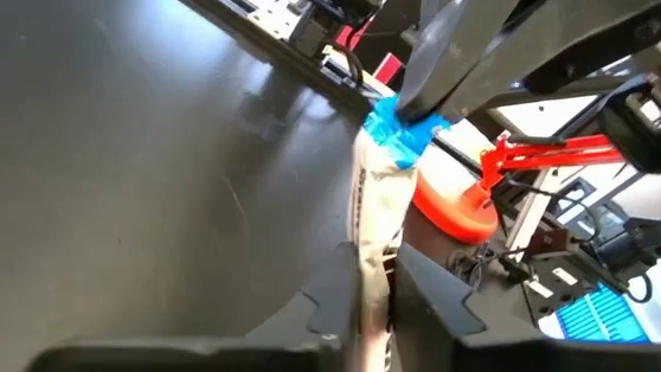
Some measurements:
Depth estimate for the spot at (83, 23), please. 0.323 m
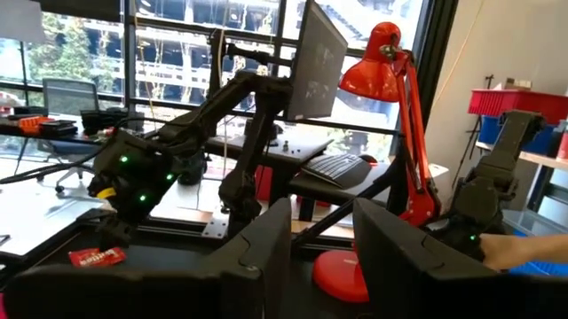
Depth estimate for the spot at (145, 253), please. 0.597 m
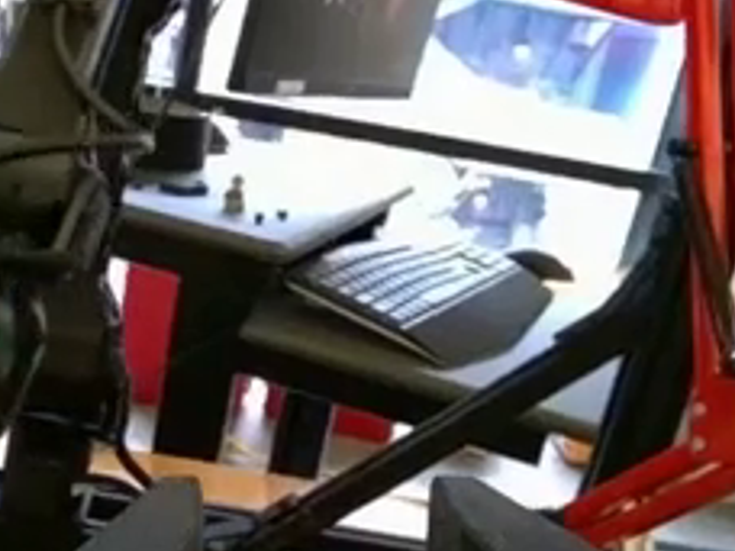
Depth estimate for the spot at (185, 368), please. 1.025 m
